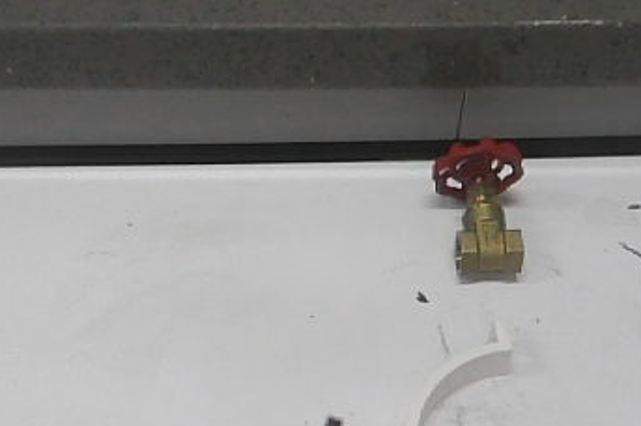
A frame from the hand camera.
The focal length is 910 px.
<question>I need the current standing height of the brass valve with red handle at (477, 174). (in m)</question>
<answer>It's 0.044 m tall.</answer>
